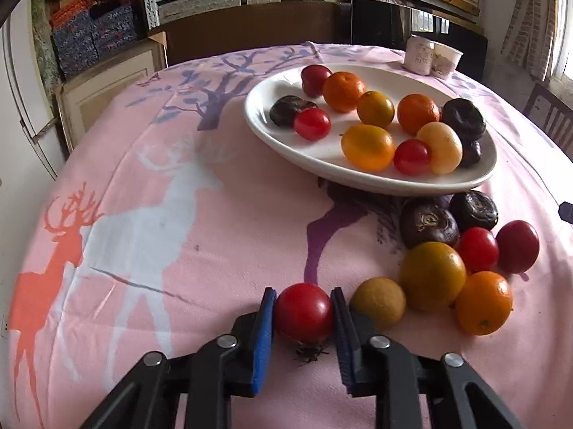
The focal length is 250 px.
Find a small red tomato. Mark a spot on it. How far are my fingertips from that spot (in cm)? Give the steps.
Where the fingertips would meet: pixel (301, 300), depth ≈ 13.1 cm
Small red tomato: pixel (303, 312), depth ≈ 10.4 cm
Forward = object depth - fingertip depth = 10.4 - 13.1 = -2.7 cm
Right of the fingertips ≈ 0.1 cm
Down from the fingertips ≈ -0.1 cm
Total distance = √(forward² + right² + down²) = √((-2.7)² + 0.1² + (-0.1)²) = 2.7 cm
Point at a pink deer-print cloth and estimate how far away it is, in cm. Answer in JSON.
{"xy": [154, 221], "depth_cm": 15.6}
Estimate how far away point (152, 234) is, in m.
0.15
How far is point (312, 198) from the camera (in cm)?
17.3
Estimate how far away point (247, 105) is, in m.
0.19
